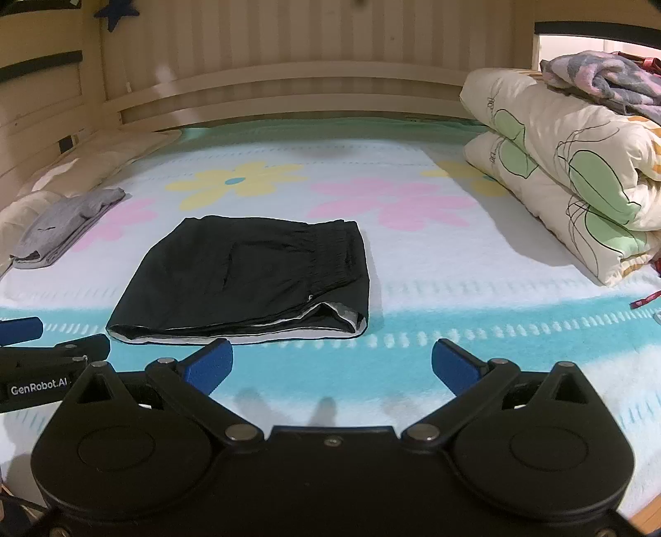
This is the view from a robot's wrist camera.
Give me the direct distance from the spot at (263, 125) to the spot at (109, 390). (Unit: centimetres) 121.7 centimetres
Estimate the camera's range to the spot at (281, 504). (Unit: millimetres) 40 millimetres
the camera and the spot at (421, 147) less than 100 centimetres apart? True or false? true
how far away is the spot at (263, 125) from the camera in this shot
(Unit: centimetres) 109.0 centimetres
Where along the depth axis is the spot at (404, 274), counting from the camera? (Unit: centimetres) 38.3 centimetres
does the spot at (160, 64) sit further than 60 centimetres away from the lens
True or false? true
